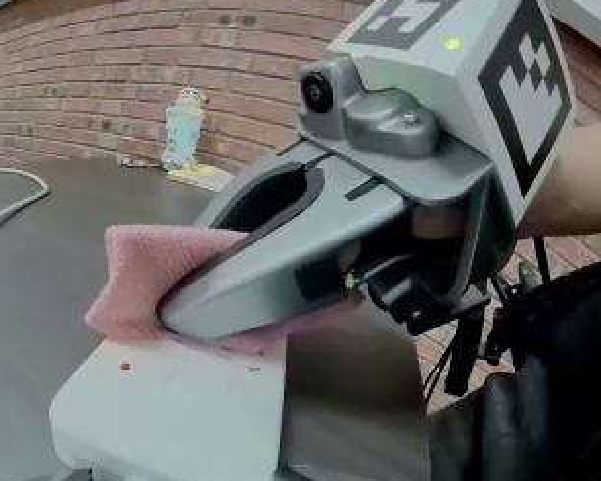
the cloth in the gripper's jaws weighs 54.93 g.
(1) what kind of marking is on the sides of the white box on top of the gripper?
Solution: black and white square marker patterns
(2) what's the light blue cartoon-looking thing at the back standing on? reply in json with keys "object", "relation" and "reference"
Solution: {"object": "light blue cartoon-looking thing", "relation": "on", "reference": "dark table"}
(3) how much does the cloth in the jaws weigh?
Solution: 54.93 g
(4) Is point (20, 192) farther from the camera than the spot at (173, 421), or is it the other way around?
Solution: I think point (20, 192).
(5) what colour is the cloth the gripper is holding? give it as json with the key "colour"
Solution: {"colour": "pink"}
